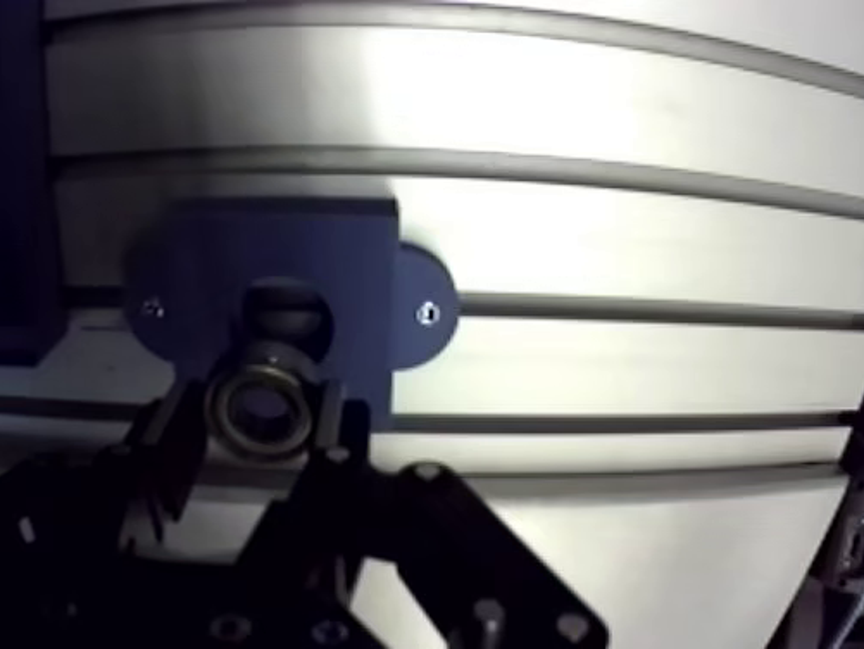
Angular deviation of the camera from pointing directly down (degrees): 24°
